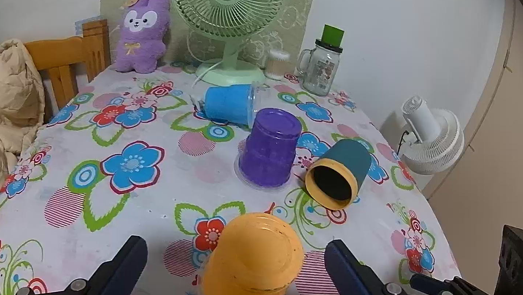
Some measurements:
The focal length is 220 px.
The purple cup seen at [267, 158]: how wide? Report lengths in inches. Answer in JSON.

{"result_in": 2.3}

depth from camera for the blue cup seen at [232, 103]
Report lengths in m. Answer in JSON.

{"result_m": 0.327}

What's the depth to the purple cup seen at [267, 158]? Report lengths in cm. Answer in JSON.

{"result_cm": 24.3}

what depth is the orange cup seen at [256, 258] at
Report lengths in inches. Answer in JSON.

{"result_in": 4.8}

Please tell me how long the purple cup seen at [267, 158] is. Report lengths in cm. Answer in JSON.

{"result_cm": 9.4}

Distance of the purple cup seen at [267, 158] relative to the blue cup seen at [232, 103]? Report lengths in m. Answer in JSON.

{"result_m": 0.128}

